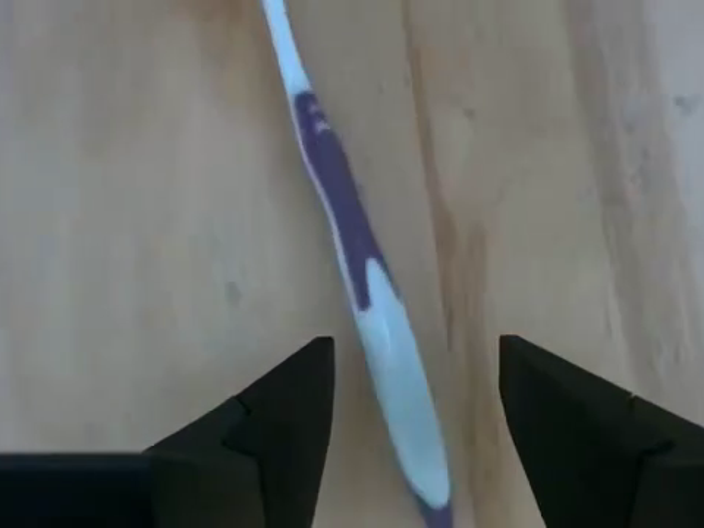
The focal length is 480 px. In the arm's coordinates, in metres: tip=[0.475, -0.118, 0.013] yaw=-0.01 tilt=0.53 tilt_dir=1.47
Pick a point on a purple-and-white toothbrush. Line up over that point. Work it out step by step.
Purple-and-white toothbrush: at (383, 323)
Going straight down, the gripper lands at: (410, 351)
Offset right in the picture ≈ -0.006 m
Offset up in the picture ≈ 0.007 m
Picture right, in the arm's axes = (cos(yaw), sin(yaw)) = (cos(-0.01), sin(-0.01)) = (1.000, -0.010)
Picture up, in the arm's axes = (-sin(yaw), cos(yaw)) = (0.010, 1.000)
Move = offset right × picture right + offset up × picture up = -0.006 × (1.000, -0.010) + 0.007 × (0.010, 1.000) = (-0.006, 0.007) m
Target = tip + move = (0.475, -0.118) + (-0.006, 0.007) = (0.469, -0.111) m
Length of the move = √((-0.006)² + 0.007²) = 0.009 m
Lined up to begin with (within 0.02 m)? 0.009 < 0.02, so yes
